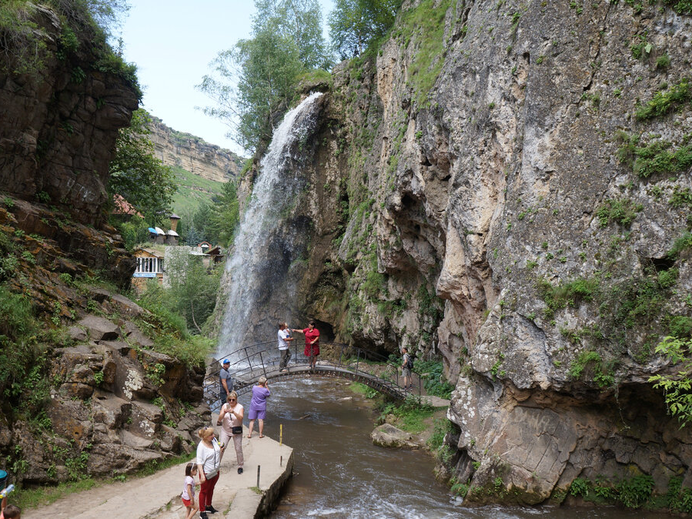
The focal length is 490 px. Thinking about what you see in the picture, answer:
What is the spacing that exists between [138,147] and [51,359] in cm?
1547

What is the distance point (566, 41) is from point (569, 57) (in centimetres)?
50

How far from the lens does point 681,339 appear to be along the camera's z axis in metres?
10.7

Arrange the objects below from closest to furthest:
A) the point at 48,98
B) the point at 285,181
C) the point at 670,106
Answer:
the point at 670,106
the point at 48,98
the point at 285,181

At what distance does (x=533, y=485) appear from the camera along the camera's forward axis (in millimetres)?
11953

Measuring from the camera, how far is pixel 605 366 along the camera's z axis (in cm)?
1145

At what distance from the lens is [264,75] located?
38103 mm

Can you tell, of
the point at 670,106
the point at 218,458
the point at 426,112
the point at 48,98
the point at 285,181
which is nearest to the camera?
the point at 218,458

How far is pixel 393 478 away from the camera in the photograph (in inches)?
547

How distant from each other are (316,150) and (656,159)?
2321cm

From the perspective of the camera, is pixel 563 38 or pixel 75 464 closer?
pixel 75 464

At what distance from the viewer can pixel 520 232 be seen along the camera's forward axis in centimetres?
1343

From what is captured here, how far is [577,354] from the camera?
38.7 ft

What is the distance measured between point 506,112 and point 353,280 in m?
14.9

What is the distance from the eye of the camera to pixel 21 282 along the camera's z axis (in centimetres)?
1189

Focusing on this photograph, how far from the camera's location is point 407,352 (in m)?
23.0

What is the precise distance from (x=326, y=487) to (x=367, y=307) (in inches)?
528

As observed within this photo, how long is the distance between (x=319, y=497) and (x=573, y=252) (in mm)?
8760

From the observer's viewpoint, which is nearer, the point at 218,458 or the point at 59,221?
the point at 218,458

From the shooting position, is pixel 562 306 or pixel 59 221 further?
pixel 59 221

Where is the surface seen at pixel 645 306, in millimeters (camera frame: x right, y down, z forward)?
(6537, 1022, 11293)

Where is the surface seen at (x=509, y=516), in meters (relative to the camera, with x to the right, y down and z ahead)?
(3.66, 5.80, 11.41)

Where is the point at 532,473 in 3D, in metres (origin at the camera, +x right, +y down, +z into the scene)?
(4.40, 5.10, 12.04)
